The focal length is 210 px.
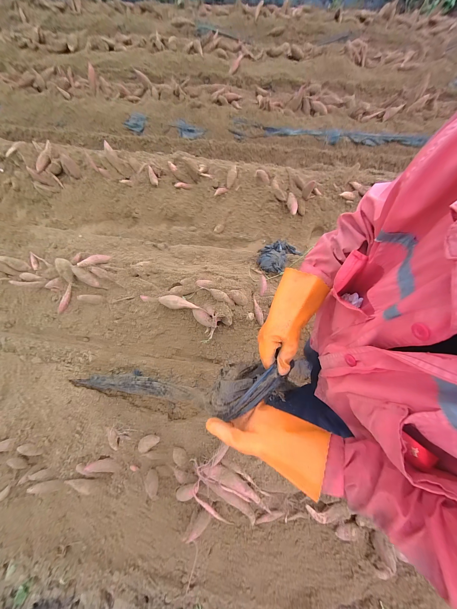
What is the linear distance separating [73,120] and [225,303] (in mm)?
2209

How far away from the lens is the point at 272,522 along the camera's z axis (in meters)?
0.912

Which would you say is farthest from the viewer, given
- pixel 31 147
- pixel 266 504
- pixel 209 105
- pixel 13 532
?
pixel 209 105

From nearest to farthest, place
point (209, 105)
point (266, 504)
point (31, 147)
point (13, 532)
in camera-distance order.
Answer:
point (266, 504) → point (13, 532) → point (31, 147) → point (209, 105)

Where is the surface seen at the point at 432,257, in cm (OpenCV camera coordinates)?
(21.2, -4.9, 22.3)

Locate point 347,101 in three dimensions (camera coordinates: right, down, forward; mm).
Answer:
(1094, -1875, 1976)

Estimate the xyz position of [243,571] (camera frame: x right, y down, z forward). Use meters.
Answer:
(0.063, 1.109, 0.889)

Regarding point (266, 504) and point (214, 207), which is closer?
point (266, 504)

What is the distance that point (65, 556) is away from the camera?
934 millimetres

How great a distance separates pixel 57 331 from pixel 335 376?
155.3 cm

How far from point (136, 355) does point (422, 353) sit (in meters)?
1.290

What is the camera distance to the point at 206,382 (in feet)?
3.811

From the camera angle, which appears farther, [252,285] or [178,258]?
[178,258]

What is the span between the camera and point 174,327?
127.8 cm

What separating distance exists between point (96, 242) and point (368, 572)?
218.0 centimetres

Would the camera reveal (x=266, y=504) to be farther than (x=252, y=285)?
No

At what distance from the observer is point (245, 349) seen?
1.217m

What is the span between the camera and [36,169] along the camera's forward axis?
1.573 meters

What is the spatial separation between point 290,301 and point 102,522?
1.297m

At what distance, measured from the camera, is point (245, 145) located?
6.206ft

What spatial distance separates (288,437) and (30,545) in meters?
1.491

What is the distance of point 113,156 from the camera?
61.49 inches

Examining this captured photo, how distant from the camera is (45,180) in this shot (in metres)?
1.602
